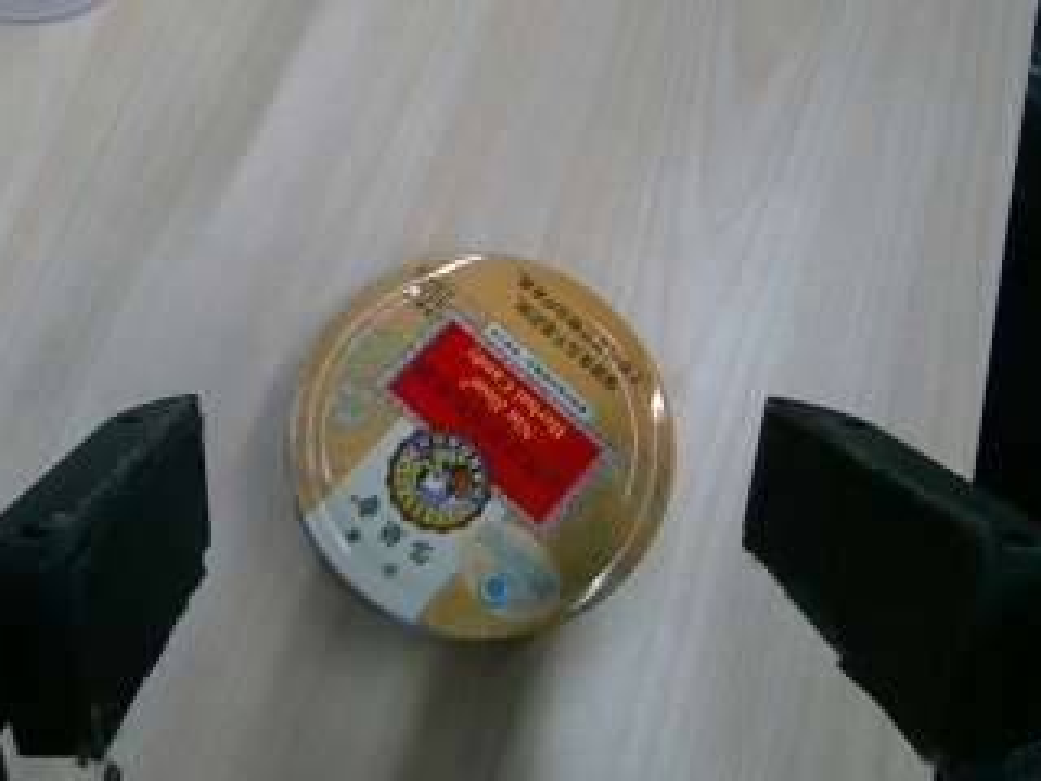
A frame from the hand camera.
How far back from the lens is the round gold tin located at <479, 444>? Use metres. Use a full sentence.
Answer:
Judging by eye, the round gold tin located at <479, 444> is 0.126 metres from the camera.
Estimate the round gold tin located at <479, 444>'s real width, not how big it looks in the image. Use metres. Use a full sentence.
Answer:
To fit around the round gold tin located at <479, 444>, the fingers should spread 0.069 metres.
